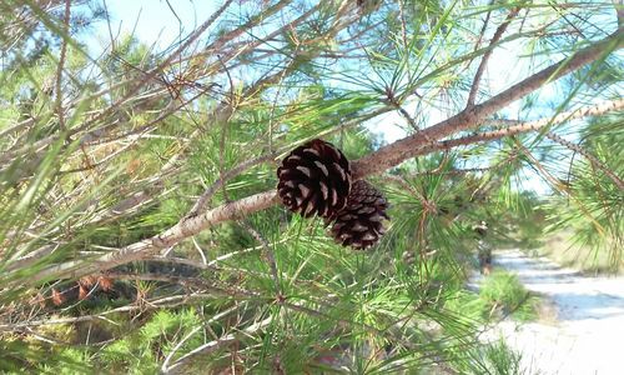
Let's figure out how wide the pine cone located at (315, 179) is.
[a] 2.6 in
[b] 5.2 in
[a]
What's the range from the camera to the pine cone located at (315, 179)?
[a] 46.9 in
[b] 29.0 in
[b]
